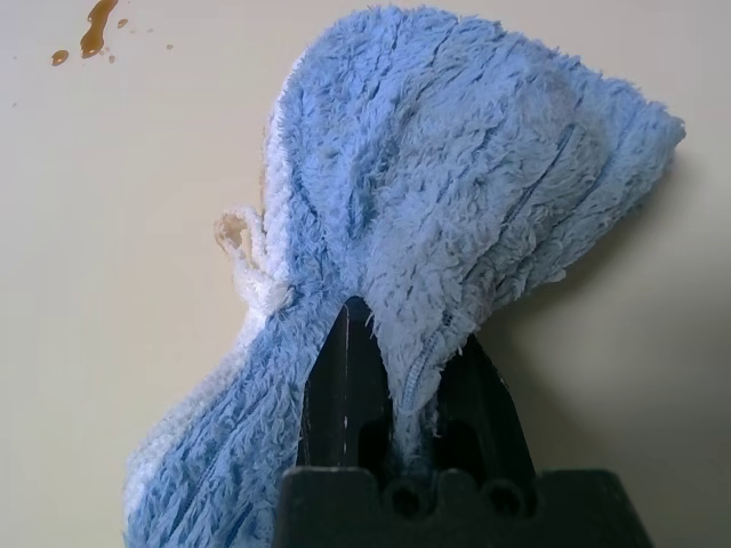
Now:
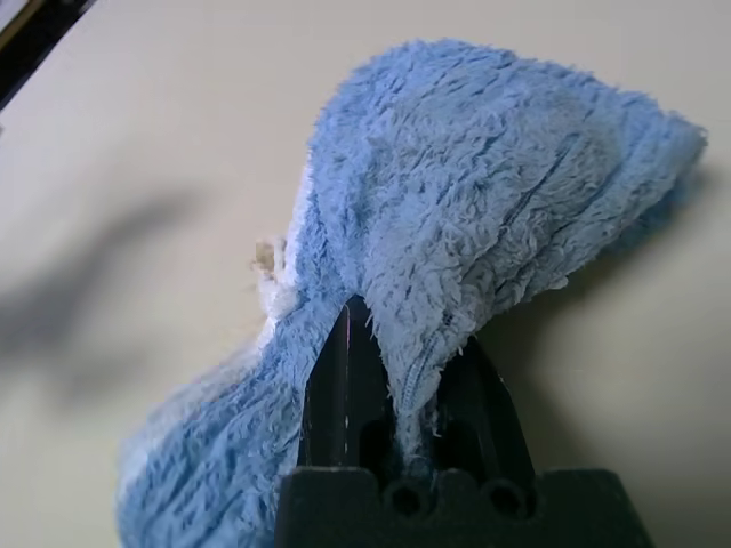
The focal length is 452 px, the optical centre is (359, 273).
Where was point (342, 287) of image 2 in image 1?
moved
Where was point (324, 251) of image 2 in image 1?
moved
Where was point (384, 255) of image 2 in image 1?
moved
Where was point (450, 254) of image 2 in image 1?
moved
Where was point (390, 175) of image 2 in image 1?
moved
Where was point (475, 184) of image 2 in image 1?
moved
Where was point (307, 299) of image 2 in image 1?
moved
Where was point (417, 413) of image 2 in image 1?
moved
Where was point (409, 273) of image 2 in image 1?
moved
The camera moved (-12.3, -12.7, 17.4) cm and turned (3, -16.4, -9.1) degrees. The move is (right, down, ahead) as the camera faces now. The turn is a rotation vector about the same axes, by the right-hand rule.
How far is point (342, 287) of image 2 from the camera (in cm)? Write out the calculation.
In image 1: it moved, so can't triangulate
Depth ≈ 11.2 cm
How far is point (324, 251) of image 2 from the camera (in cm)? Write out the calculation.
In image 1: it moved, so can't triangulate
Depth ≈ 11.9 cm
